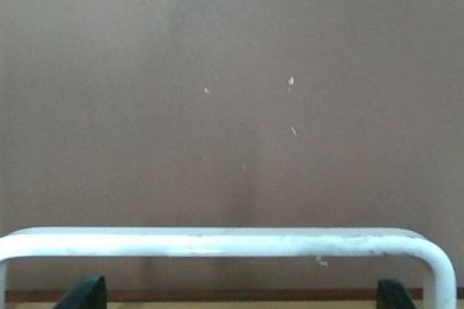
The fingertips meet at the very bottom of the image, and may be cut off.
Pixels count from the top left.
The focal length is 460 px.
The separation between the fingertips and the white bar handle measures eight centimetres.
